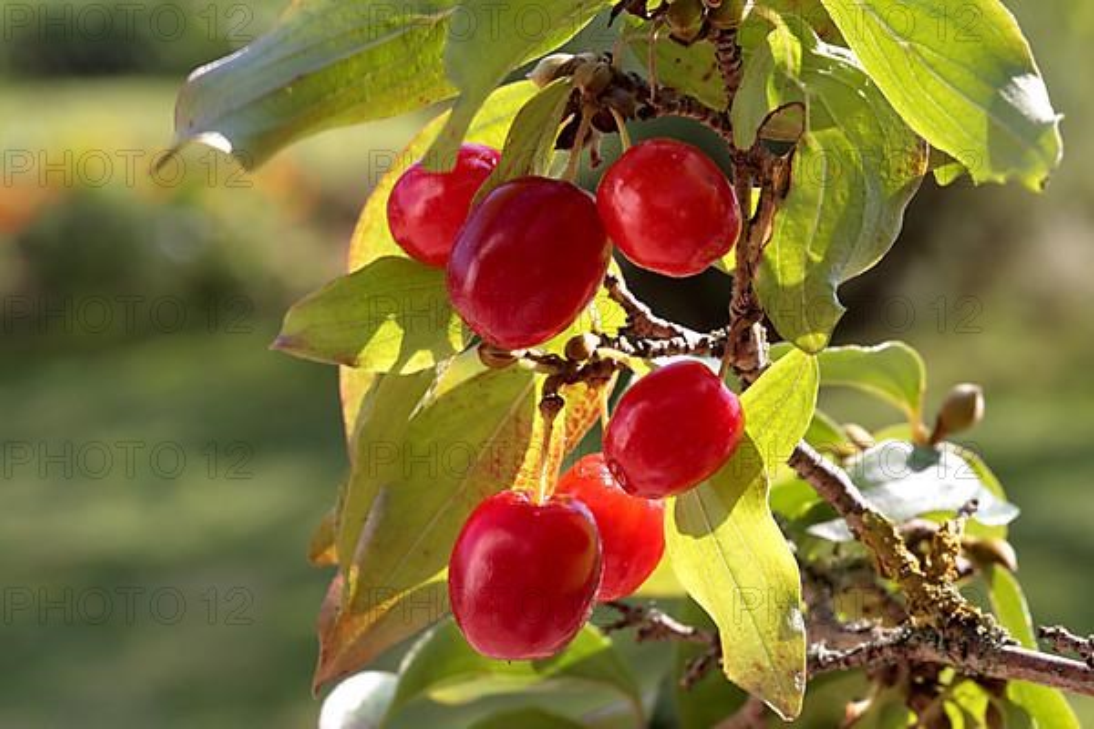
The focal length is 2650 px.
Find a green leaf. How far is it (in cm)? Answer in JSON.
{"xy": [750, 542], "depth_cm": 26.9}
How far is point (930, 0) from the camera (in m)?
0.245
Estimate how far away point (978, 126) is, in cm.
23.6
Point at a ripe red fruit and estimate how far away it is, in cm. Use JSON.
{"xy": [527, 261], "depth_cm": 25.0}
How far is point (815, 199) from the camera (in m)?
0.250
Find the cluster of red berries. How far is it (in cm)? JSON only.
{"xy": [538, 301], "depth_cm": 25.3}
